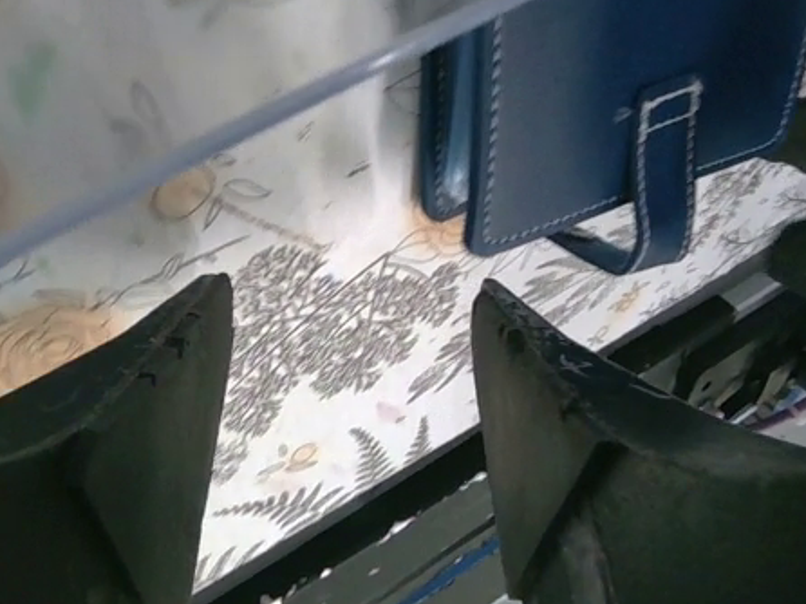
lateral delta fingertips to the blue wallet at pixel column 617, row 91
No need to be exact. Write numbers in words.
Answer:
Right: five centimetres.
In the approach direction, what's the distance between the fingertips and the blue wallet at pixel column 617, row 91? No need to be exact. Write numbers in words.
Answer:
Four centimetres.
